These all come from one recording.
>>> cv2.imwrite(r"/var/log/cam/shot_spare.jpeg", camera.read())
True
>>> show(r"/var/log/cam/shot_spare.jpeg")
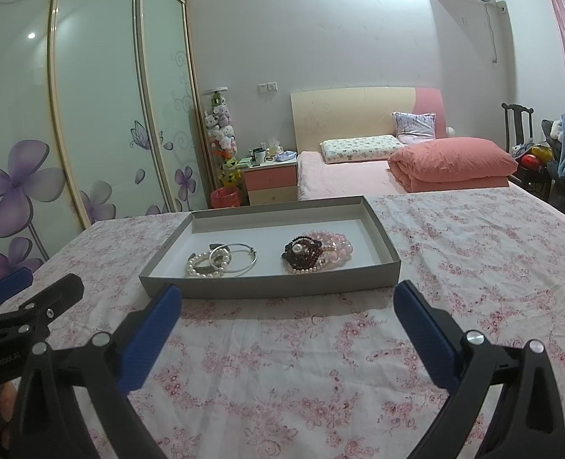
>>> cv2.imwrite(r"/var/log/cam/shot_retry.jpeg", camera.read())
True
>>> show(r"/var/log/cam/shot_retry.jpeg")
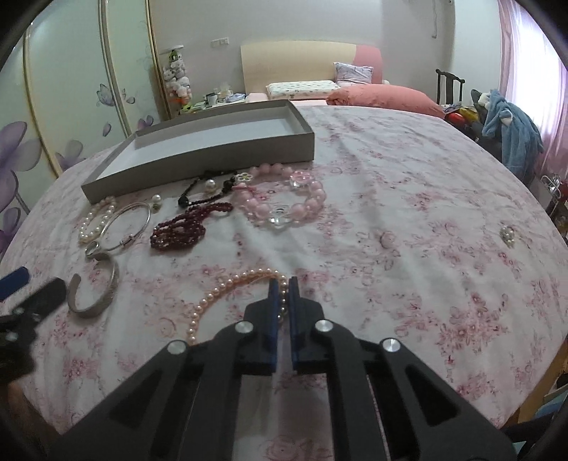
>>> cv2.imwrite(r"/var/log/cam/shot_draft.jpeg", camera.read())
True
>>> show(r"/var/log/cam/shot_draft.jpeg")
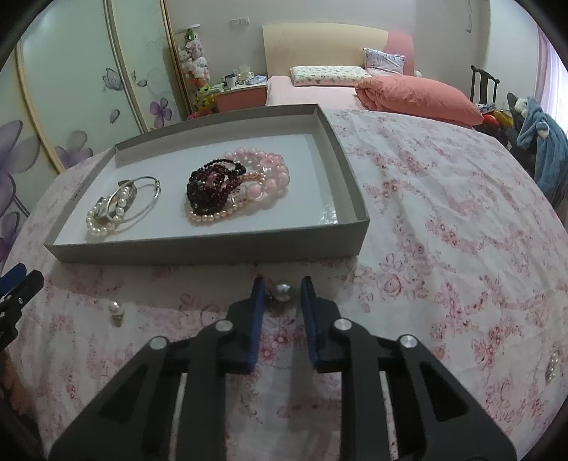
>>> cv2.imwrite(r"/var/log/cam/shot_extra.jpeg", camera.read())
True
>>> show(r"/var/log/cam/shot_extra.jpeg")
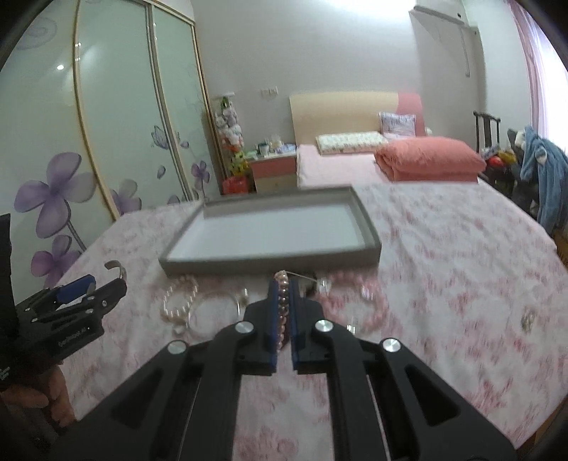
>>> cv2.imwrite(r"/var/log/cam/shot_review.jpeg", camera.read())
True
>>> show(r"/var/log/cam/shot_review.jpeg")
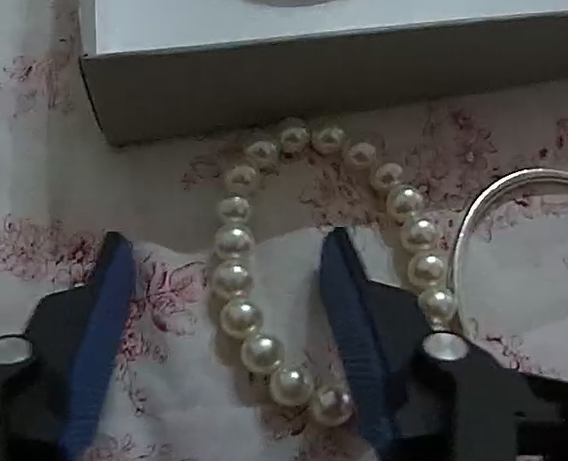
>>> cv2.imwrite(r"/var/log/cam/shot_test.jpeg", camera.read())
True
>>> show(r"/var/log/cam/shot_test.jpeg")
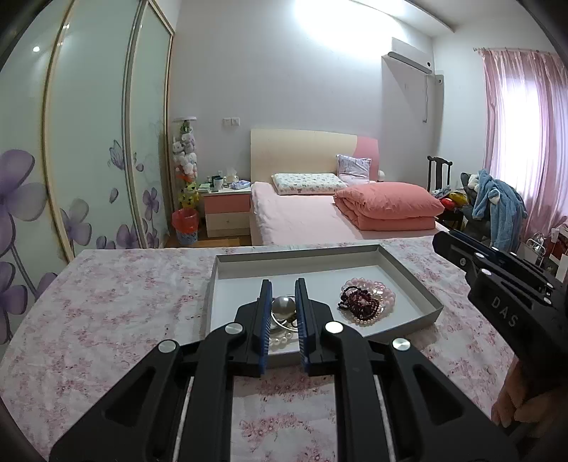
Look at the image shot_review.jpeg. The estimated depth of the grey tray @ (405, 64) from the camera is 0.137 m.
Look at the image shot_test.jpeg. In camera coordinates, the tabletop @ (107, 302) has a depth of 0.268 m.
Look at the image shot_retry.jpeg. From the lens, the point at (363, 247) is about 0.151 m away.
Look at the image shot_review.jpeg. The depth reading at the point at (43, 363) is 0.078 m.
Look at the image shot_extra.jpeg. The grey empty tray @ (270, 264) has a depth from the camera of 0.282 m.
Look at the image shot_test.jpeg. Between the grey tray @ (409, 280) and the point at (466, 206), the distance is 2.038 m.
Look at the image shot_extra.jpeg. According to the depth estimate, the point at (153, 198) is 1.282 m from the camera.
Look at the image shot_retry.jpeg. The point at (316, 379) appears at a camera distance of 0.092 m.
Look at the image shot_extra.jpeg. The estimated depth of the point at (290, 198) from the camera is 0.449 m.
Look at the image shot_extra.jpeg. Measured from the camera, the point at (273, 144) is 2.144 m away.
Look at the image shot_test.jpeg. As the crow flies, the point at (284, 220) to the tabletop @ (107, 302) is 1.213 m.
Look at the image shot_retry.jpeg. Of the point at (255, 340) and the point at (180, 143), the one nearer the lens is the point at (255, 340).
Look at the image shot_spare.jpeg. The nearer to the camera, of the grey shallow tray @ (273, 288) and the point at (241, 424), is the point at (241, 424).
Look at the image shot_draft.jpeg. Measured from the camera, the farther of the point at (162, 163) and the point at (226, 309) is the point at (162, 163).
